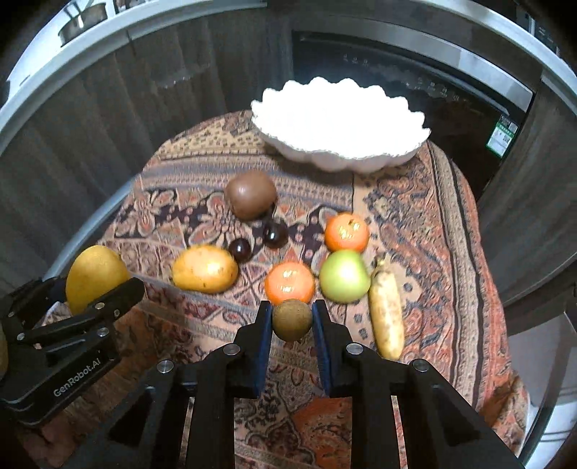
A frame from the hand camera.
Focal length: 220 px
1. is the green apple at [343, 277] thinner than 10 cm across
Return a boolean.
true
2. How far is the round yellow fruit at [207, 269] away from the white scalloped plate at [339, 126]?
33.2 cm
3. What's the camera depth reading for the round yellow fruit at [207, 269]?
20.2 cm
